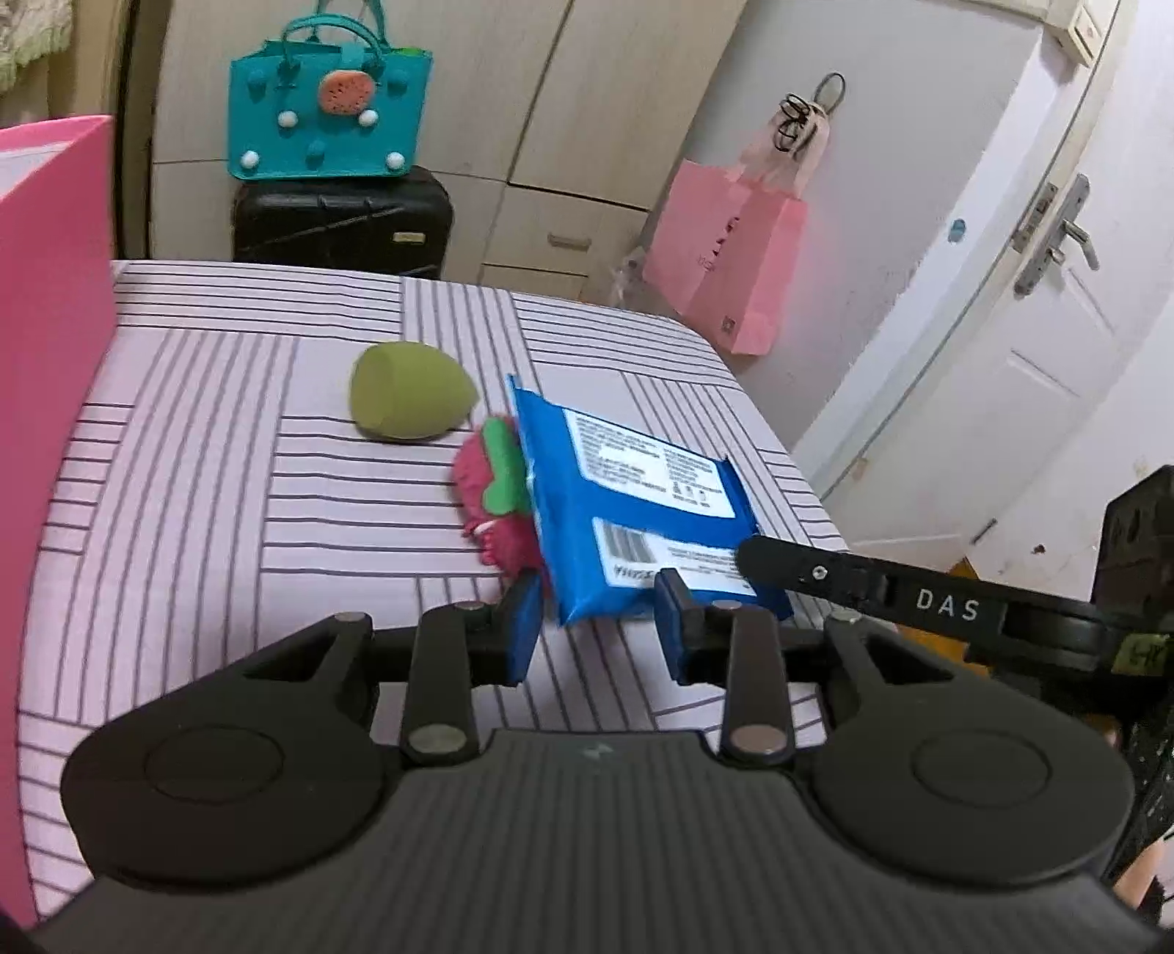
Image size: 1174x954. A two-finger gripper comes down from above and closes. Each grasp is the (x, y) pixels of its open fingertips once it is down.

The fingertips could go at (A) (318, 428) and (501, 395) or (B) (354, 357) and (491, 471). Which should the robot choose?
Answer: A

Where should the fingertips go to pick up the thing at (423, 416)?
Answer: [[335, 405], [488, 408]]

